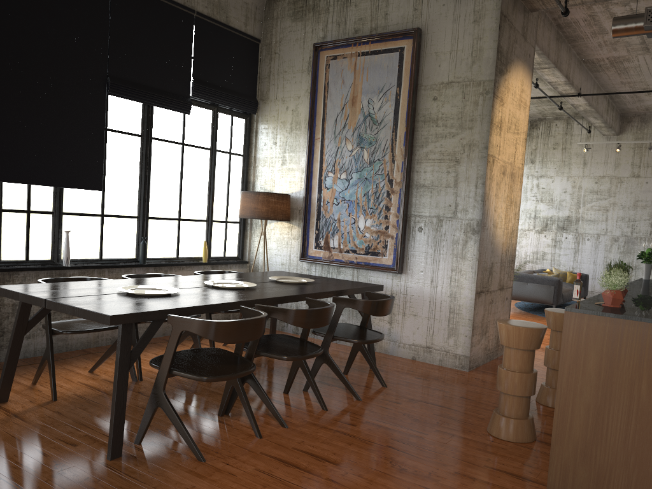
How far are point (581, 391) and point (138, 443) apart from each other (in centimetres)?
311

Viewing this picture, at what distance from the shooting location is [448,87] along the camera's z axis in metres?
6.97

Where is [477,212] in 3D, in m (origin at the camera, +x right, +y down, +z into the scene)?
(1.82, -0.60, 6.80)

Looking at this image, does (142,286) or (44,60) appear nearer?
(142,286)

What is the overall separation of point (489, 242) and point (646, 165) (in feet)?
36.2

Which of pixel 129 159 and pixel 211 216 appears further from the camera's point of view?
pixel 211 216

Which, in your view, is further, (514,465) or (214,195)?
(214,195)

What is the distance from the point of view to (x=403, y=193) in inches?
284

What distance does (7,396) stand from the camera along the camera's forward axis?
4.81 m

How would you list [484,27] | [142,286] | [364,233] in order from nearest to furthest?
[142,286]
[484,27]
[364,233]

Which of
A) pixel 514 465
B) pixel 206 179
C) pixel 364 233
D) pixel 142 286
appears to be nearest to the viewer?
pixel 514 465

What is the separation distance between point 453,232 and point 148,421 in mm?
4345

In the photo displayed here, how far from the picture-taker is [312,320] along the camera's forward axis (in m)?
4.70

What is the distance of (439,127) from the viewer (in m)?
7.05

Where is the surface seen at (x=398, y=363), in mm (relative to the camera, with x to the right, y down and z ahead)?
(917, 1265, 7100)

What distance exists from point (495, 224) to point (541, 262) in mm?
10891

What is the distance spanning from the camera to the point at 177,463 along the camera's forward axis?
3.86 m

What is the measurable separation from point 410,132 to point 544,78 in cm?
496

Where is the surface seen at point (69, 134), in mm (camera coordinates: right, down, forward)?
(-2878, -1445, 6338)

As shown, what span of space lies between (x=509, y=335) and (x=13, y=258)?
16.7 ft

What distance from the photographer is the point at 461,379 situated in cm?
652

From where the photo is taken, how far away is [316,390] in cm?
522

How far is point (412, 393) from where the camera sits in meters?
5.84
